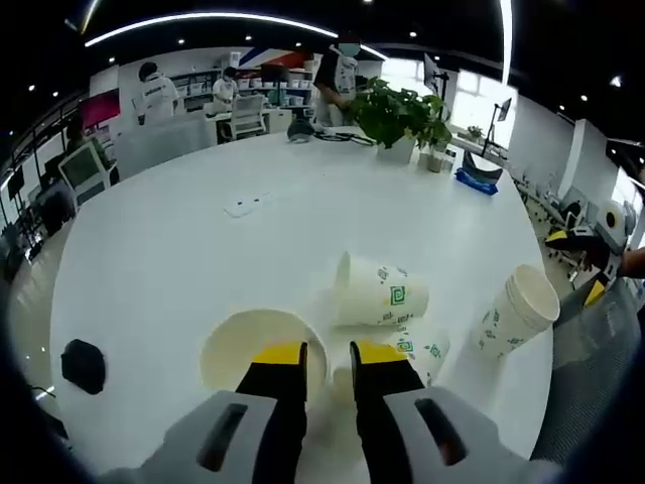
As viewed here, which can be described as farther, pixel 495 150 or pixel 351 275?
pixel 495 150

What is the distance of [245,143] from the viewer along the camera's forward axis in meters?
0.797

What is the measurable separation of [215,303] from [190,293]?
0.039m

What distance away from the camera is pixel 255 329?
5.32 inches

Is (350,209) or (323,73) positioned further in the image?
(323,73)

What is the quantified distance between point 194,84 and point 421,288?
5344mm

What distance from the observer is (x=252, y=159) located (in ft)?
2.000

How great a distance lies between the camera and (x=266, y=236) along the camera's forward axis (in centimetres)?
31.3

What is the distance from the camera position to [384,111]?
587 millimetres

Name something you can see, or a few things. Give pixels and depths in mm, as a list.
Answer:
- potted plant (403, 116): 573 mm
- upright paper cup (501, 325): 142 mm
- white table (202, 252): 273 mm

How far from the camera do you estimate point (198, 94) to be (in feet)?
10.424

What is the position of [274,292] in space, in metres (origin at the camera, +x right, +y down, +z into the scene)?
(-0.060, 0.058, 0.233)

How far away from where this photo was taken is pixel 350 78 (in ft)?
4.185

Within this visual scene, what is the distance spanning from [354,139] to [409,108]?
1.357 feet

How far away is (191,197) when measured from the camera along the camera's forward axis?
1.328 ft

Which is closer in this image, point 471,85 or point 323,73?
point 323,73

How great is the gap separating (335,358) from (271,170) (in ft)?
1.607

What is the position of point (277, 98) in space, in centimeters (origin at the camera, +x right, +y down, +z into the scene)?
(-91.2, -262.3, 319.2)
